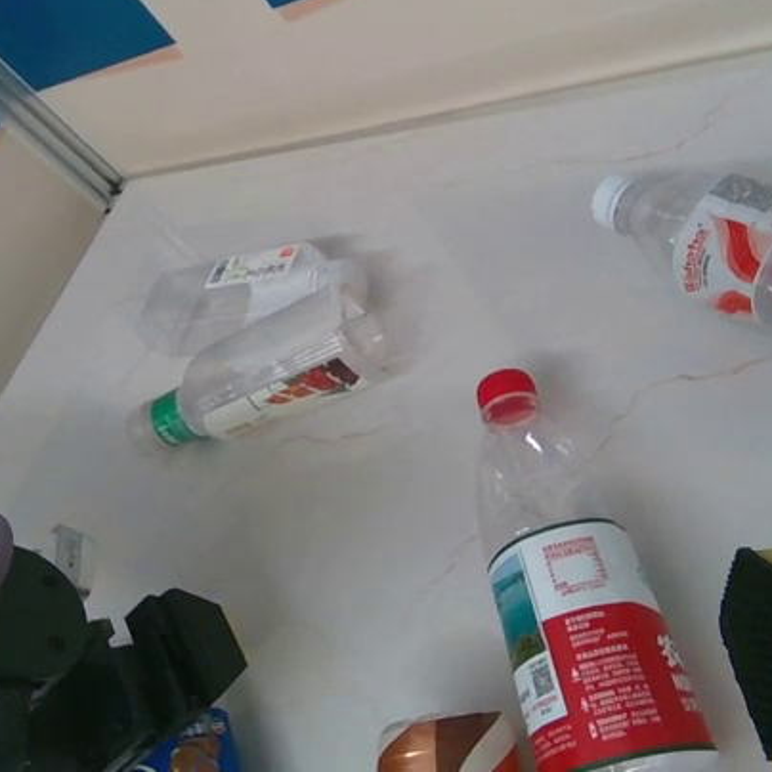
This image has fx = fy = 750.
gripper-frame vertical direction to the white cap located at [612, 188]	down
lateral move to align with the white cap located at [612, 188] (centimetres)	right by 14.6
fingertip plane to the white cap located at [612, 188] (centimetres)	34.8
